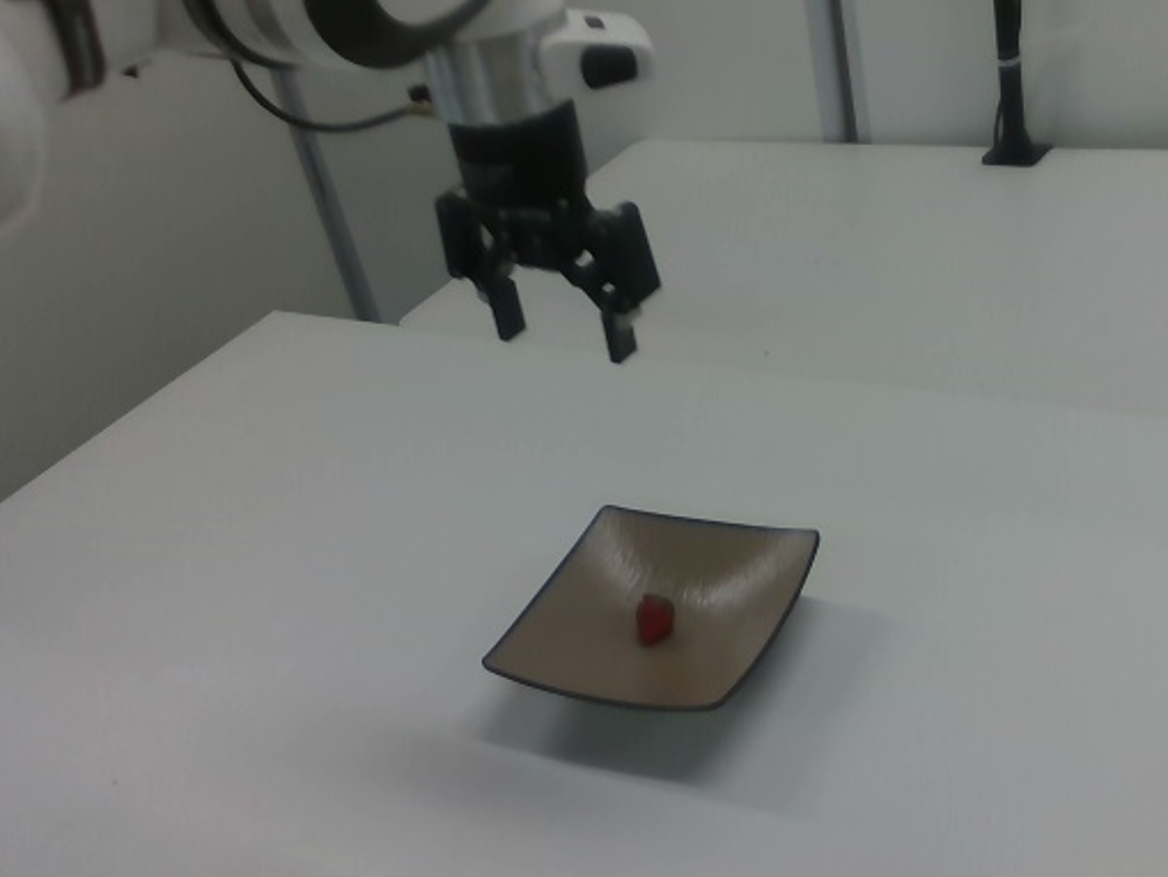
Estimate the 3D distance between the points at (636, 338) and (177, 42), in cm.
30.8
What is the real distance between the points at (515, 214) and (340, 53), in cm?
18.8
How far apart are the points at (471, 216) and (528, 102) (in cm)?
12.5
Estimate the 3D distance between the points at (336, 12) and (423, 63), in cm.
11.6
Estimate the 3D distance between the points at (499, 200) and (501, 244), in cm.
5.0
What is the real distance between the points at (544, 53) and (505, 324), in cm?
20.9
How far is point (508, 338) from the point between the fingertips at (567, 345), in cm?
4.4
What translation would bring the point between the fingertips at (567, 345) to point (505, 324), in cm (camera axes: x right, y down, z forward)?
-4.2, -1.4, 1.1
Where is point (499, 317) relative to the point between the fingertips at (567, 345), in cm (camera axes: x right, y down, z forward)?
-4.5, -1.8, 0.5
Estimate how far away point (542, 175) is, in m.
0.80
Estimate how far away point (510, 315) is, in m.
0.92
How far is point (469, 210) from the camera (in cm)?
87.4
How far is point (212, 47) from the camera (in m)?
0.73
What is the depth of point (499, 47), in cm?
75.0
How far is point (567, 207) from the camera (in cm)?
82.1
